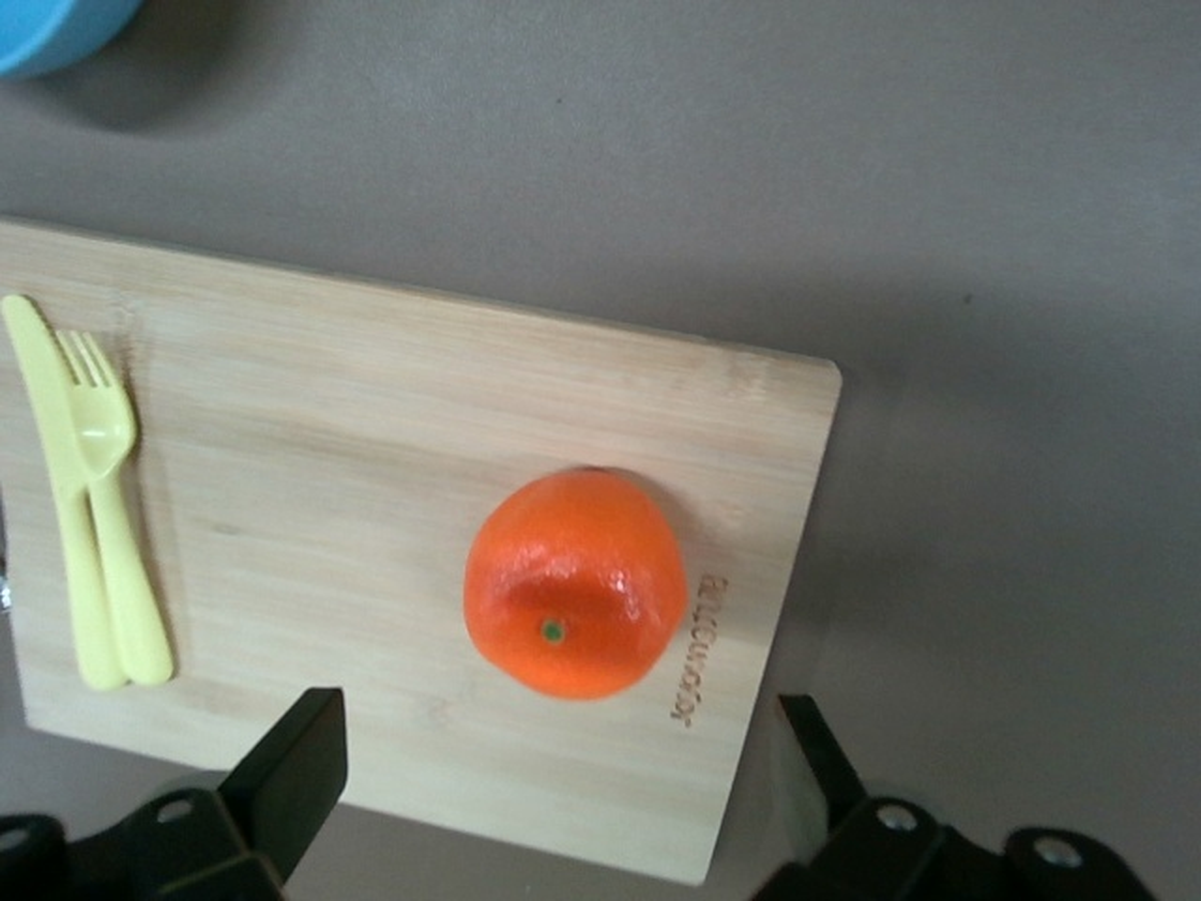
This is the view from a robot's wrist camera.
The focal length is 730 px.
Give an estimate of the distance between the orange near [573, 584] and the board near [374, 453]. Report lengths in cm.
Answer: 10.2
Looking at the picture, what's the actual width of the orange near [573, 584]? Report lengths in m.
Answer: 0.071
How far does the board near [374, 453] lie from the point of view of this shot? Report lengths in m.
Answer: 0.275
